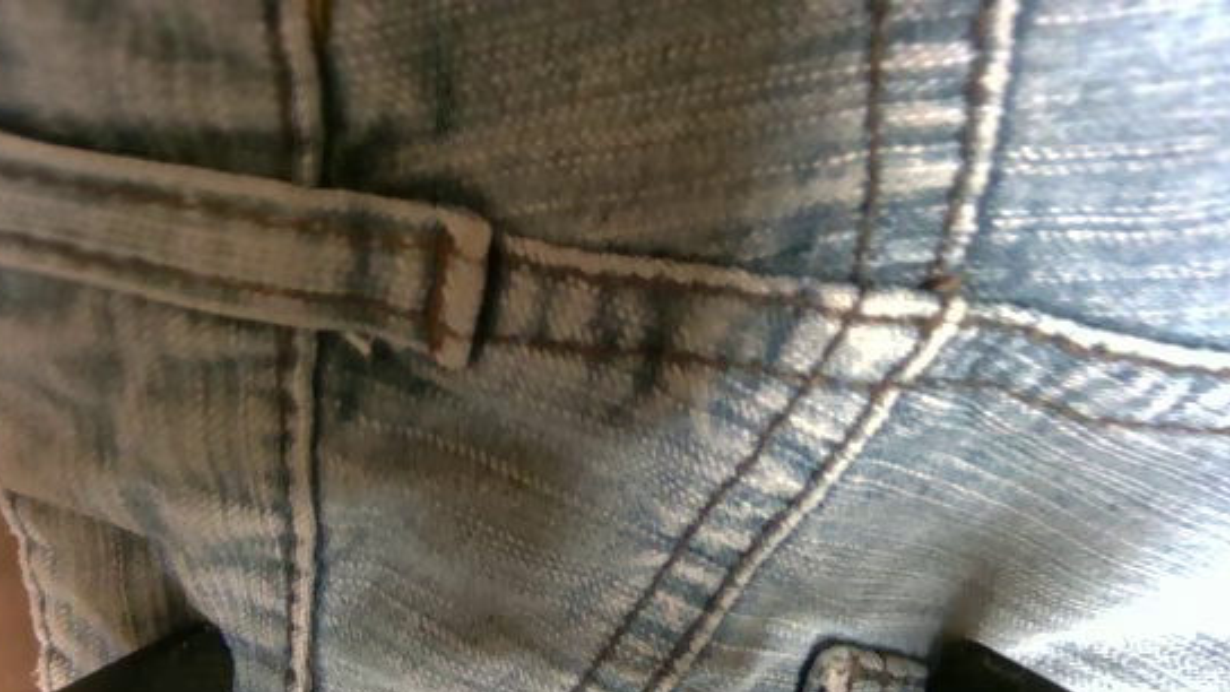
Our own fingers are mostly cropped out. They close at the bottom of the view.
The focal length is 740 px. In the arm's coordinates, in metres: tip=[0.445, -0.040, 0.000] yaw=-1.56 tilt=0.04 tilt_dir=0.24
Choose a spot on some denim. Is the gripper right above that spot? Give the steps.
Denim: at (593, 358)
Spot straight below the gripper: (576, 669)
Offset right in the image ≈ 0.001 m
Offset up in the image ≈ 0.043 m
Image right, in the arm's axes = (cos(yaw), sin(yaw)) = (cos(-1.56), sin(-1.56)) = (0.011, -1.000)
Image up, in the arm's axes = (-sin(yaw), cos(yaw)) = (1.000, 0.011)
Move = offset right × image right + offset up × image up = 0.001 × (0.011, -1.000) + 0.043 × (1.000, 0.011) = (0.043, -0.001) m
Target = tip + move = (0.445, -0.040) + (0.043, -0.001) = (0.488, -0.041) m
Length of the move = √(0.043² + (-0.001)²) = 0.043 m
Lined up (within 0.02 m)? 0.043 ≥ 0.02, so no
